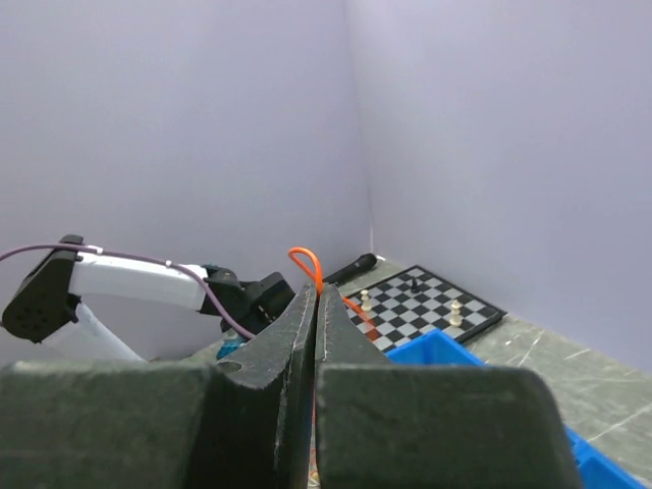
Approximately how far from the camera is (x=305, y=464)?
0.073 m

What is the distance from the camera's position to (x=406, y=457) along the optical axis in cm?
2.9

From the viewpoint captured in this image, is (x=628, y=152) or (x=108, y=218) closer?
(x=628, y=152)

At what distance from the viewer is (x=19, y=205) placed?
751 mm

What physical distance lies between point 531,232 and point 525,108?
254mm

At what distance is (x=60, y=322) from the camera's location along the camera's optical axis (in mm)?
534

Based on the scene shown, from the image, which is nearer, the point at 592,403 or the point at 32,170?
the point at 592,403

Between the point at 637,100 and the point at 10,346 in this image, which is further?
the point at 10,346

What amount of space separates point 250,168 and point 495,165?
0.574m

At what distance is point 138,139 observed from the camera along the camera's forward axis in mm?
839

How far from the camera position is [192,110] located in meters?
0.886

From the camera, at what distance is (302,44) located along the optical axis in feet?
3.279

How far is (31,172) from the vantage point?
750 mm

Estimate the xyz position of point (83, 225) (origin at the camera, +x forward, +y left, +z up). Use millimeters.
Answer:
(818, 518, 35)

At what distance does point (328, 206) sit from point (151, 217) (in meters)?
0.485

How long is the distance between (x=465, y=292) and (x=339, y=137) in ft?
1.790

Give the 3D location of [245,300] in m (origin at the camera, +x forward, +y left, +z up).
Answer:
(0.641, 0.143, -0.092)
